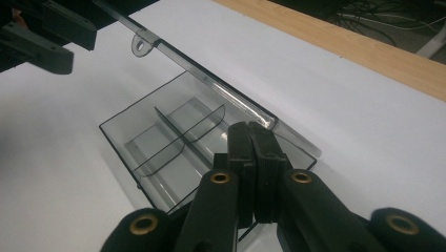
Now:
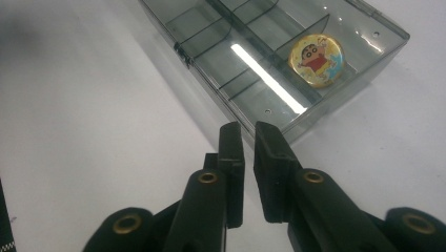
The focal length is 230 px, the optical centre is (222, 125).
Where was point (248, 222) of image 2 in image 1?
out of view
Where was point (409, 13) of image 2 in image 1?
[327, 124]
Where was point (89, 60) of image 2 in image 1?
[53, 182]
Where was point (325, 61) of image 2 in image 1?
hidden
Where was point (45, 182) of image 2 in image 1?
out of view
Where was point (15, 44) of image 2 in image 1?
out of view
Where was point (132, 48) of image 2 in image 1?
[95, 168]
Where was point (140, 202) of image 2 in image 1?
out of view
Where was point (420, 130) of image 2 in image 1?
hidden
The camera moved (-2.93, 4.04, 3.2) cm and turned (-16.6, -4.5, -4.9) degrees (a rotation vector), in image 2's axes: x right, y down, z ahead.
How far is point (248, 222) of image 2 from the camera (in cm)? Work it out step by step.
Match in image 1: out of view, so can't triangulate
Estimated depth ~ 16.1 cm
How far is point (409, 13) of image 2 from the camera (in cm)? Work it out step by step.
Match in image 1: (327, 124)
Lens distortion: small
Corrected for the turn = (327, 124) rotated by (16.6, 4.5, 4.9) degrees = (357, 65)
Shift in x = 357 - 409 = -52 px
Pixels from centre = 357 - 222 = 135 px
Depth = (focal length * move right - pixels from centre * move ahead) / shift = (230 * (-2.93) - 135 * 3.2) / (-52) = (-673.9 - 432) / (-52) = -1105.9 / (-52) = 21.3 cm
